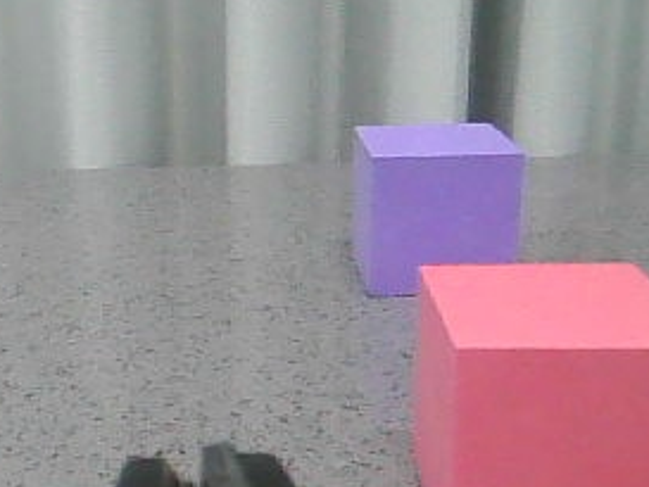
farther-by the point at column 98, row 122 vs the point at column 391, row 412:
30.5 centimeters.
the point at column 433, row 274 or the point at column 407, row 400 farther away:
The point at column 407, row 400.
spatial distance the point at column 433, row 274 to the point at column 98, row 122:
40.4 centimeters.
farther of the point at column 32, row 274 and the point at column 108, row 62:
The point at column 108, row 62.
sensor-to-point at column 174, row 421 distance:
37.4 centimeters.
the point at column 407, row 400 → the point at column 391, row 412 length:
1.0 centimeters.
